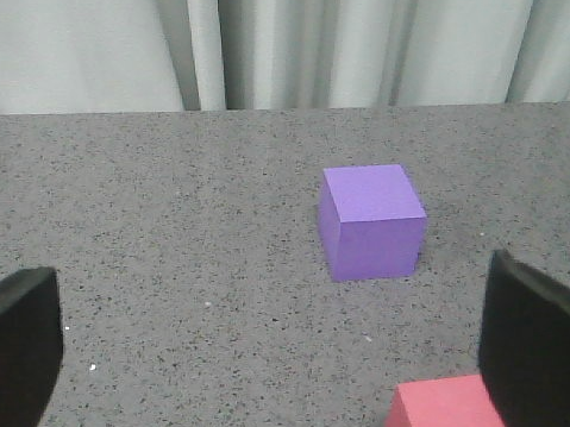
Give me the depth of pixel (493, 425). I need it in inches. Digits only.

11.6

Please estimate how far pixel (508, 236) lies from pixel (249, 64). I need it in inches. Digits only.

12.1

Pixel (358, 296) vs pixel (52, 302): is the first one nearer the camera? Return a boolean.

False

